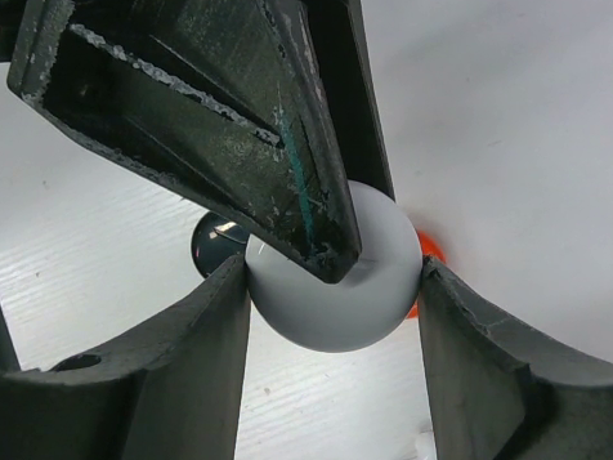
Prompt: The spot at (398, 339) is how far from the spot at (585, 241) (centimetres)?
Response: ~11 centimetres

Prompt: Let me check the distance from the spot at (14, 165) to the spot at (1, 92). (in centimetres)
Response: ~5 centimetres

Prompt: For the log: distance between the spot at (381, 172) and the spot at (348, 193) (centimetres)?
Response: ~3 centimetres

Prompt: Farther one, the spot at (585, 241) or the spot at (348, 193)?
Response: the spot at (585, 241)

Prompt: Tell me: the spot at (1, 92) or the spot at (474, 7), which is nearer the camera?
Response: the spot at (474, 7)

Prompt: Checking: how far is the spot at (14, 165) from my camera right now (centimetres)?
Response: ~34 centimetres

Prompt: Give me the depth of the spot at (398, 339). (in centimetres)
Response: ~28 centimetres

Prompt: At what distance from the camera does the spot at (381, 172) appear (centimetres)?
Response: ~14 centimetres

